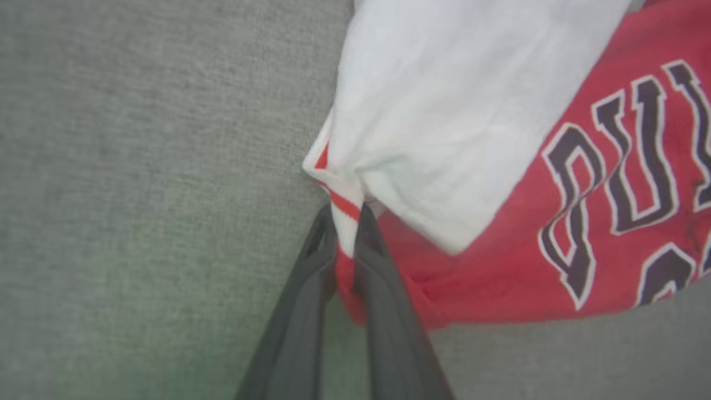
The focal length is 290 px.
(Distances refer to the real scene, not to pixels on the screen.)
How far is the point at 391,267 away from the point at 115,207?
88 millimetres

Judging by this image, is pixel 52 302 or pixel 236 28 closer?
pixel 52 302

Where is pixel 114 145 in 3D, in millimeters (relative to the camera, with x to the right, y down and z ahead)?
(-79, -18, 90)

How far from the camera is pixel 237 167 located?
99 millimetres

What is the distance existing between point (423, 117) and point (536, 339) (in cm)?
10.7

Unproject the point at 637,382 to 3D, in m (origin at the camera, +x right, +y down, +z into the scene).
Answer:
(0.141, 0.091, 0.135)

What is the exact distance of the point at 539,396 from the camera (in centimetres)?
12.1

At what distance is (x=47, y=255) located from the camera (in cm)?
8.3

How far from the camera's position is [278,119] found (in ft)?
0.344

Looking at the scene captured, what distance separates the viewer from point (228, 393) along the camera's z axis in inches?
3.61

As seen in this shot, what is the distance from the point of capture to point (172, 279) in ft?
0.298

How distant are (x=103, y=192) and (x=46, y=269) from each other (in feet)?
0.091

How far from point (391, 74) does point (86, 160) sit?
106 mm

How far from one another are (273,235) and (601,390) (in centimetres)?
16.6

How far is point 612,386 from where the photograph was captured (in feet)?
0.428

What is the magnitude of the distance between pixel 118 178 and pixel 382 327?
9.3 centimetres

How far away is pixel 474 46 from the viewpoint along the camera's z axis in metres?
0.105

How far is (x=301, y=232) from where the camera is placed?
102 millimetres

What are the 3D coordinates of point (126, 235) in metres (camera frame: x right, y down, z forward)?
(-0.073, 0.011, 0.089)
